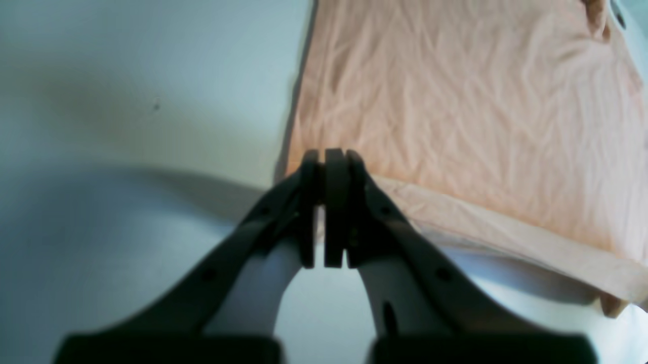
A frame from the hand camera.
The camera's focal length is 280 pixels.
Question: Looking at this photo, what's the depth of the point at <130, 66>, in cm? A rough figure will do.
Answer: around 17 centimetres

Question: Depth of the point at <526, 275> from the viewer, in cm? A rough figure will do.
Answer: around 26 centimetres

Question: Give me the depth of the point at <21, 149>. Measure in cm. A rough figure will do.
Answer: around 15 centimetres

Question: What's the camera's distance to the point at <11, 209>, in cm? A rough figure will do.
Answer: around 14 centimetres

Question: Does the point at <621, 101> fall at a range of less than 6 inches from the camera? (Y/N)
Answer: N

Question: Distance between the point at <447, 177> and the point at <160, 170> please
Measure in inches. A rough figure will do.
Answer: around 9 inches

